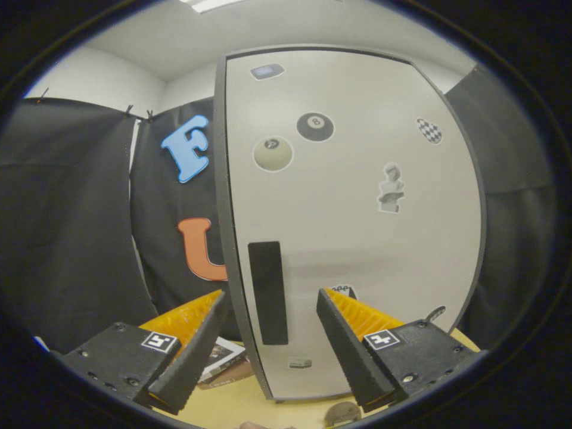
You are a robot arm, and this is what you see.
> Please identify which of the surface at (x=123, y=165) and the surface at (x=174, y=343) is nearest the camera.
Going with the surface at (x=174, y=343).
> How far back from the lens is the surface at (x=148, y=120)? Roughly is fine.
82 centimeters or so.
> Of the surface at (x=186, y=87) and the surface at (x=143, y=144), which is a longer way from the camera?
Farther: the surface at (x=186, y=87)
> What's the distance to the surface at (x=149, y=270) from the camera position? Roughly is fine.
Maybe 77 centimeters.
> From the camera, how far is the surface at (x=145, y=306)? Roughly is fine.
It's roughly 66 centimeters from the lens.
